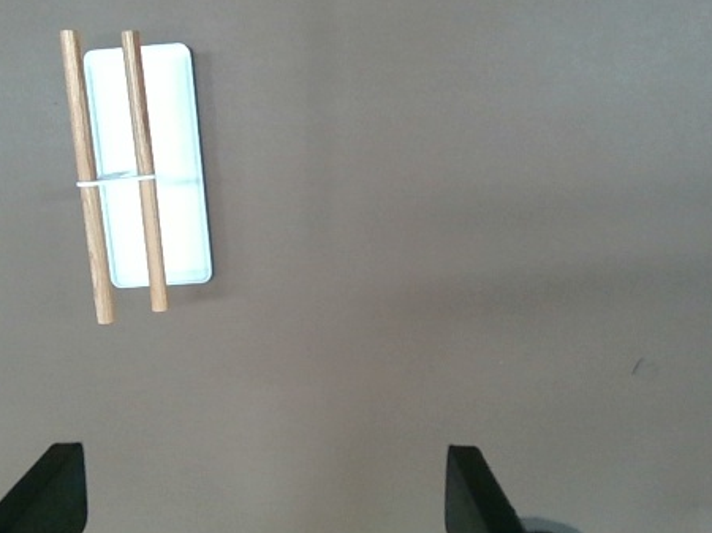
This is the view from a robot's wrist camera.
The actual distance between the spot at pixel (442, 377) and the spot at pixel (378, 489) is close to 5.8 inches.
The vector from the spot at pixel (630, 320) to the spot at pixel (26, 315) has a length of 25.5 inches.
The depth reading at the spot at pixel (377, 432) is 26.9 inches.
